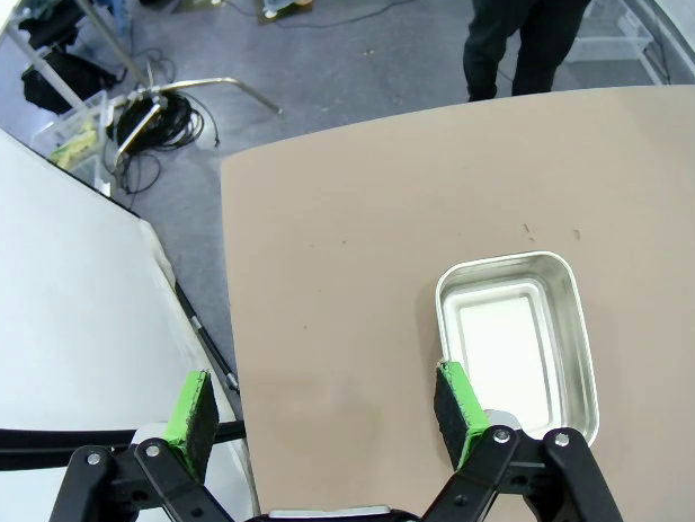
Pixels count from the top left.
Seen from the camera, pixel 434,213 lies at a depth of 0.41 m.
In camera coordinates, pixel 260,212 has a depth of 0.44 m.
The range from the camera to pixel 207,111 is 1.63 m.
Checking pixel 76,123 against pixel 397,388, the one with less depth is pixel 397,388.
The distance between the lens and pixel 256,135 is 1.54 m.
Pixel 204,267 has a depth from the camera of 1.40 m.
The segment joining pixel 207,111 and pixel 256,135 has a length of 0.30 m.
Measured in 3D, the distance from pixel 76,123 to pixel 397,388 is 1.98 m.
